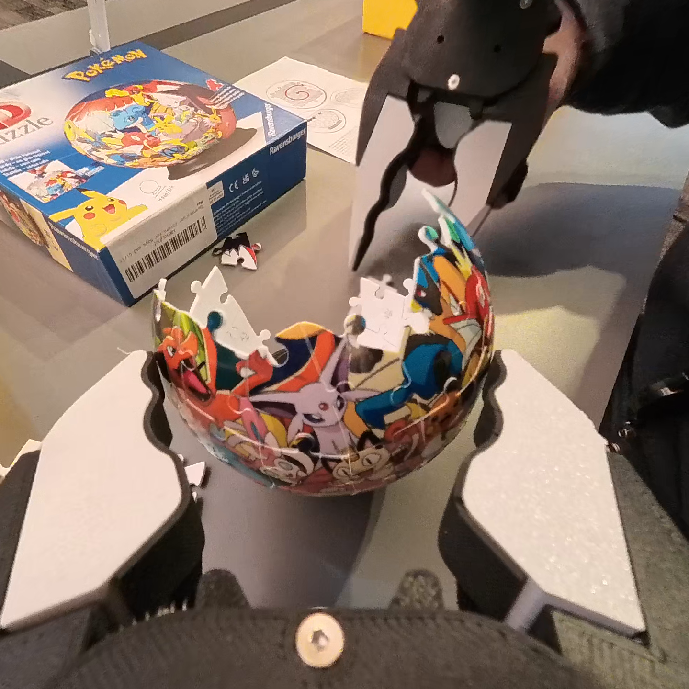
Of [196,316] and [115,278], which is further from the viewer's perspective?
[115,278]

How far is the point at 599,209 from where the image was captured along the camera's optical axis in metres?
0.358

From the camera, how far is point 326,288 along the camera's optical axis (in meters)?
0.273

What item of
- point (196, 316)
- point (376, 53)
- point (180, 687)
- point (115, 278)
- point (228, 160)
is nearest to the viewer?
point (180, 687)

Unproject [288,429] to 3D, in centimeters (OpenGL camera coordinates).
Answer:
(-1.5, -2.3, -9.7)

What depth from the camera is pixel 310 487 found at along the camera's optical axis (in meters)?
0.111

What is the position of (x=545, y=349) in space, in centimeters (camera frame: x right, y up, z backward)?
(12.8, -0.6, -25.8)

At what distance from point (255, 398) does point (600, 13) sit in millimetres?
296

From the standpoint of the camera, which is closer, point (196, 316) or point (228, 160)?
point (196, 316)

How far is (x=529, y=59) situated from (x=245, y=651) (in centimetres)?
26.5

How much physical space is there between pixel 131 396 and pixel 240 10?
69.2 centimetres

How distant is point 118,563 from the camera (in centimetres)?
5.6

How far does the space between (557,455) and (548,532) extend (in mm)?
20

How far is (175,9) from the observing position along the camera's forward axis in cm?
56.6

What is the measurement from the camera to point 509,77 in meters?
0.215

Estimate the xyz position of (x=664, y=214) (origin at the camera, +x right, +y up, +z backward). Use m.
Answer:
(0.274, 0.109, -0.362)

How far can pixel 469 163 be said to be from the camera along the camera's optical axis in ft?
0.754

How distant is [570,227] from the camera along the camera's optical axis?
339 mm

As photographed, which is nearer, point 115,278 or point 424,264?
point 424,264

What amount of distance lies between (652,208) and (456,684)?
439mm

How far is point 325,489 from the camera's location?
0.112 m

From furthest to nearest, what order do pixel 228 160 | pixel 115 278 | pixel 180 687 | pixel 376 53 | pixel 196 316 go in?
pixel 376 53
pixel 228 160
pixel 115 278
pixel 196 316
pixel 180 687
